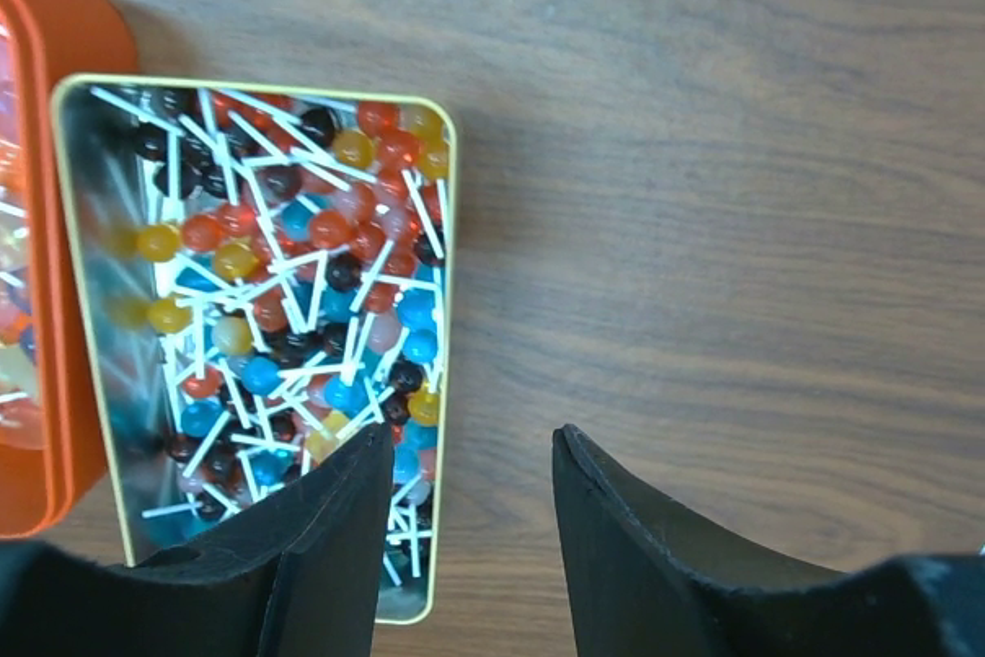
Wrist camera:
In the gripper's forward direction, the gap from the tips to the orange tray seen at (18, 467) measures 49 mm.
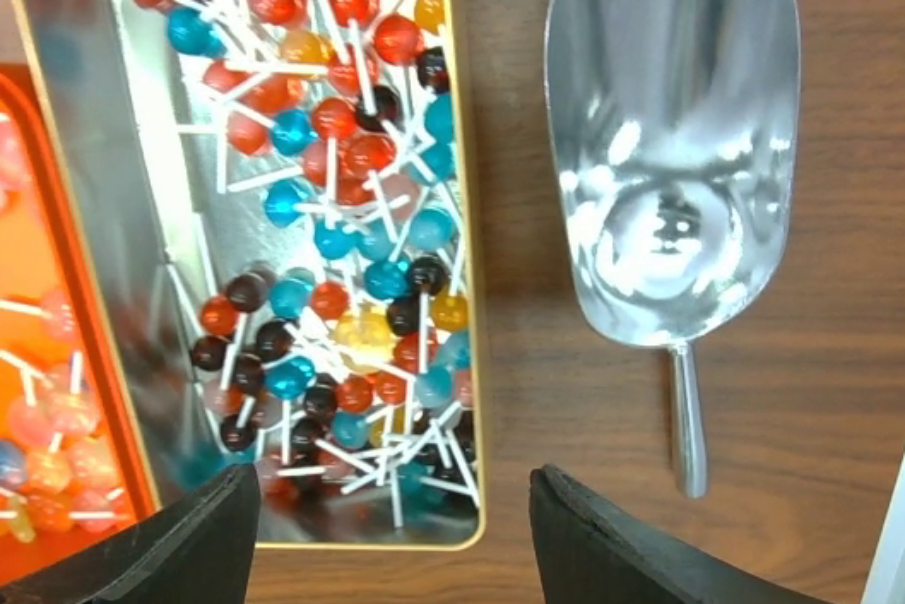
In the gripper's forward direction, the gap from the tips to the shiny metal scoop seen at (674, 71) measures 88 mm.
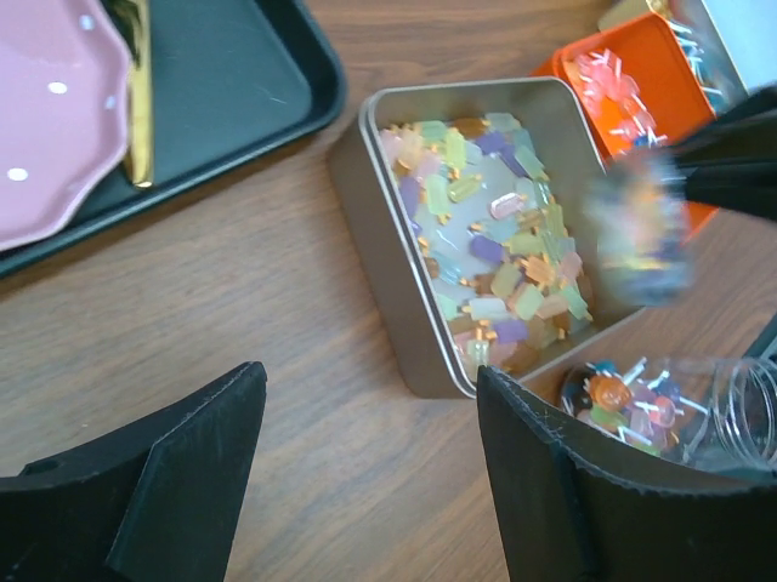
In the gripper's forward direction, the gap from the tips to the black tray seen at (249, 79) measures 208 mm.
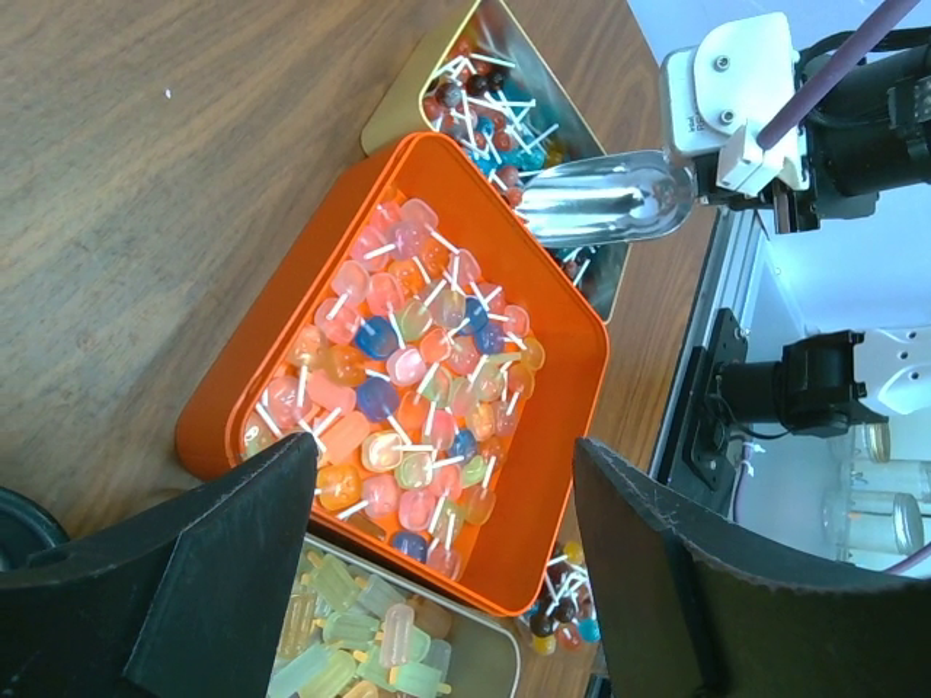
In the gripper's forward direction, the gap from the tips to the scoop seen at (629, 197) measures 236 mm.
